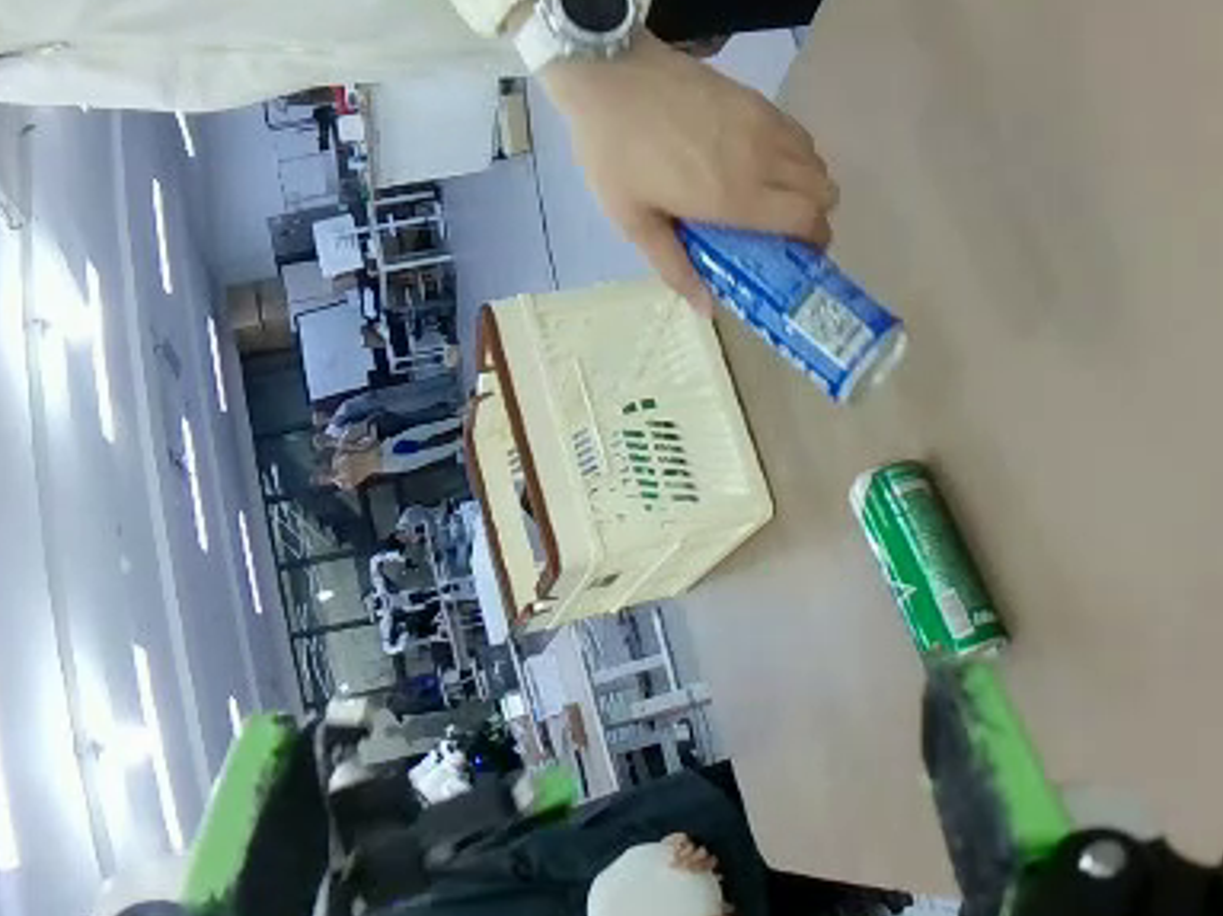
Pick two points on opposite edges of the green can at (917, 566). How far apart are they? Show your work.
Physical span: about 5.7 cm
Edge pixels: (887, 581), (968, 543)
Span in pixels = sqrt((968 - 887)^2 + (581 - 543)^2) = 89 px
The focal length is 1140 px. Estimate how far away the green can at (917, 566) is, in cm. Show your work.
Depth = focal length * physical span / span in pixels = 1140 * 5.7 / 89 = 73.0 cm
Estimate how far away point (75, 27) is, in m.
0.636
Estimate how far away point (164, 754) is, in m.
4.150
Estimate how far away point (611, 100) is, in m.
0.524
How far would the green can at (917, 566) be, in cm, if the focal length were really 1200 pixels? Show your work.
Depth = focal length * physical span / span in pixels = 1200 * 5.7 / 89 = 76.9 cm
